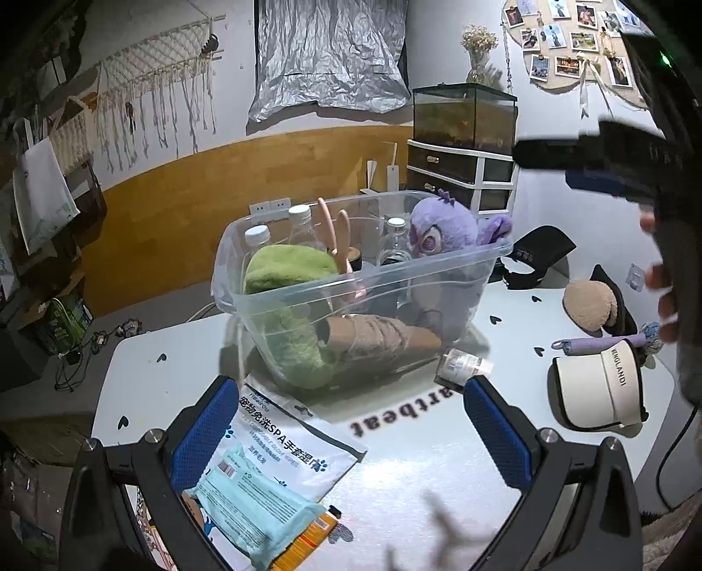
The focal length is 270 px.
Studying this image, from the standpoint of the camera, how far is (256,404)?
33.8 cm

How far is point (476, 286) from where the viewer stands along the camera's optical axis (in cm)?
34.4

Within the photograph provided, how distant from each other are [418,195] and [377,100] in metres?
0.740

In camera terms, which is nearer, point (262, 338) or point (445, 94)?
point (262, 338)

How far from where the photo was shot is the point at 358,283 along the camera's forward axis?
248 millimetres

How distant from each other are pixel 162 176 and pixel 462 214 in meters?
1.037

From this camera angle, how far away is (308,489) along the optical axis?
0.844 feet

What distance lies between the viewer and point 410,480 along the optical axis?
271mm

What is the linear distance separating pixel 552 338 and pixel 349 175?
0.949 m

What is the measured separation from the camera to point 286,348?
0.300m

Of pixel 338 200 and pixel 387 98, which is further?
pixel 387 98

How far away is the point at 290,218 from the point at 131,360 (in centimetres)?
46.1

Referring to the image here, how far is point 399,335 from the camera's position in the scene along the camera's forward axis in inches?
13.74

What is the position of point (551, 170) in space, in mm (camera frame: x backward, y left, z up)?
(-96, -103, 67)

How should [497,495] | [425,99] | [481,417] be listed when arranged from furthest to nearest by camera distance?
[425,99]
[497,495]
[481,417]

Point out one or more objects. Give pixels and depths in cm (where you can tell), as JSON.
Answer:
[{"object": "purple umbrella", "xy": [601, 343]}, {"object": "purple plush", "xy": [443, 224], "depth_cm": 33.0}, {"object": "green plush", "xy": [285, 272], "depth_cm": 28.3}, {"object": "cream visor", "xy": [601, 391]}, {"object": "small jar", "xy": [462, 364], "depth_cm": 35.5}, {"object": "tan plush", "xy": [587, 303]}]

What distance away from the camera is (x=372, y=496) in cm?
25.8

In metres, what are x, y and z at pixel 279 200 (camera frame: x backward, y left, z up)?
(-1.005, 0.281, 0.405)
